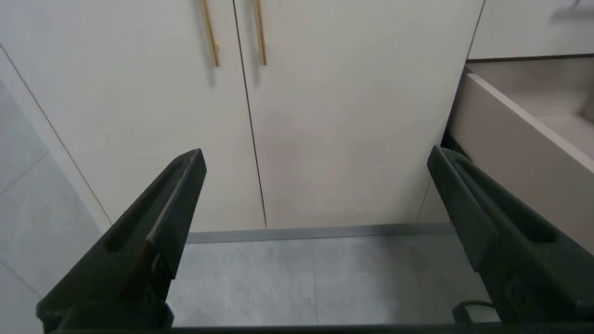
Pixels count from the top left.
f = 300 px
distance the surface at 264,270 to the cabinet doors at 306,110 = 49 centimetres
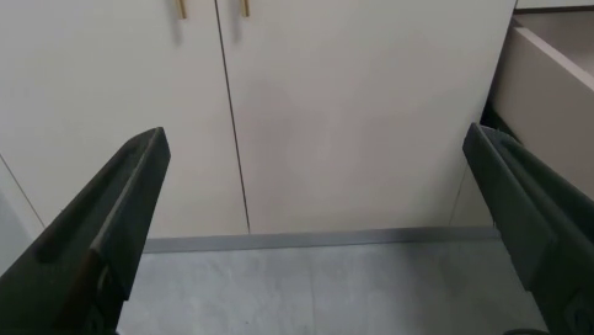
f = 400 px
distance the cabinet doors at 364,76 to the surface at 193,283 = 57 centimetres
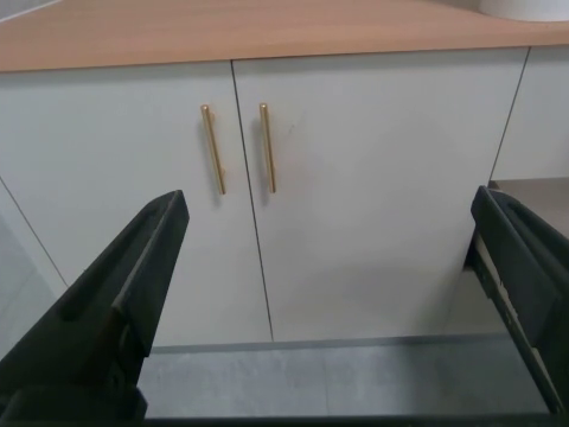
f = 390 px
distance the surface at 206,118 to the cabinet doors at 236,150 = 8 centimetres
